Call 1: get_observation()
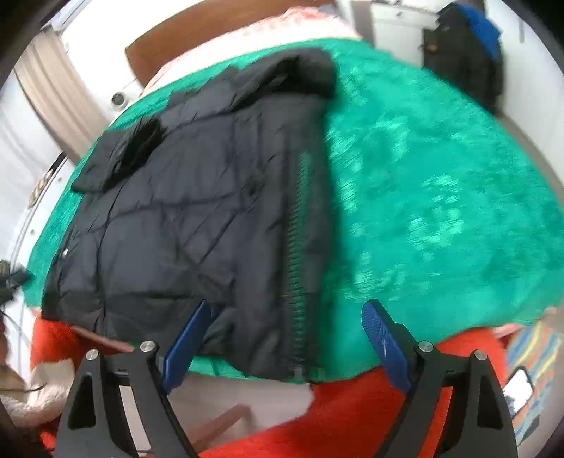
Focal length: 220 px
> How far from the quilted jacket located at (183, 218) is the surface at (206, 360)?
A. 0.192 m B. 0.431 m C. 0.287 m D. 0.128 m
D
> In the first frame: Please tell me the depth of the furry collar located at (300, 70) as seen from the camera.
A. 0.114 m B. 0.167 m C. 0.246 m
C
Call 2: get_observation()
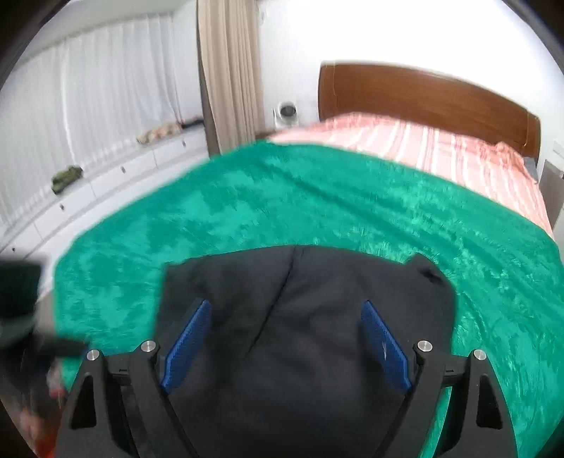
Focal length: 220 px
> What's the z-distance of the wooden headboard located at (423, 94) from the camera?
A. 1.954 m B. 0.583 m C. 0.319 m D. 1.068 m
D
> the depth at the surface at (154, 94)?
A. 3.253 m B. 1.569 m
B
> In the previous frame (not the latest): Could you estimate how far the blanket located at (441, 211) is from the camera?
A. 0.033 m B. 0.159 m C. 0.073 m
B
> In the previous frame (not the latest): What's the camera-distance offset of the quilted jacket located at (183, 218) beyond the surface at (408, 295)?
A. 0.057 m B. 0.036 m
B
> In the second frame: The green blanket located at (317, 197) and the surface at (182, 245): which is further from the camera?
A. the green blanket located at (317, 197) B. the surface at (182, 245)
A
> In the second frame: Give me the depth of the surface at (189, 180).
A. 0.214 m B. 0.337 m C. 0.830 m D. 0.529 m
C
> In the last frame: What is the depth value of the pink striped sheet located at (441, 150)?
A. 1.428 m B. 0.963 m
B
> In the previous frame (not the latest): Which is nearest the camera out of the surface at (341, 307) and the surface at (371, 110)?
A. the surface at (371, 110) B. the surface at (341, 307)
B
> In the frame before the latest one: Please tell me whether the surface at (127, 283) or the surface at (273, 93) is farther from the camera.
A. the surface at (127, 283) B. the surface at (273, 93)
B
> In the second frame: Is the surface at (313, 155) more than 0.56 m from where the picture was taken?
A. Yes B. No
A
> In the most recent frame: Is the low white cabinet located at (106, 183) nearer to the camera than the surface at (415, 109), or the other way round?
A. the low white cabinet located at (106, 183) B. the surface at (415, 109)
B
